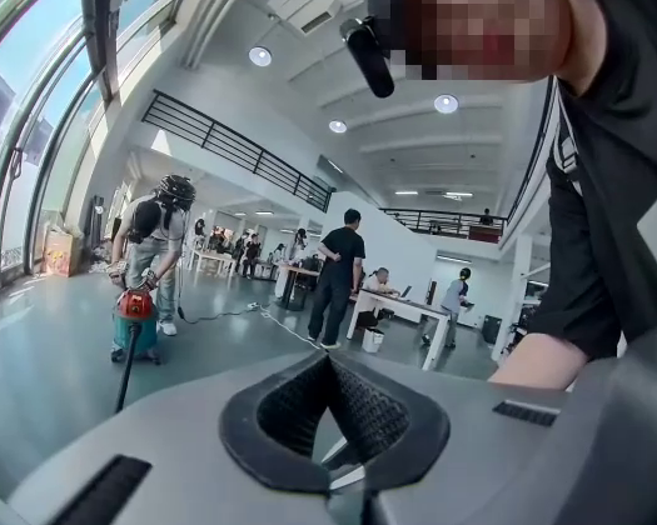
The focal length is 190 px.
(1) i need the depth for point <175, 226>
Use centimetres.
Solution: Around 121.4 centimetres.
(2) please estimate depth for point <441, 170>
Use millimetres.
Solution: It's roughly 6587 millimetres from the lens.
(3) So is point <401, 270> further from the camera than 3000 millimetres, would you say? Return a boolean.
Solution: True
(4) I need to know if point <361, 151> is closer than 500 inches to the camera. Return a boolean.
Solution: True
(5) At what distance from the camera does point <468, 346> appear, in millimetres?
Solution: It's about 3260 millimetres away.
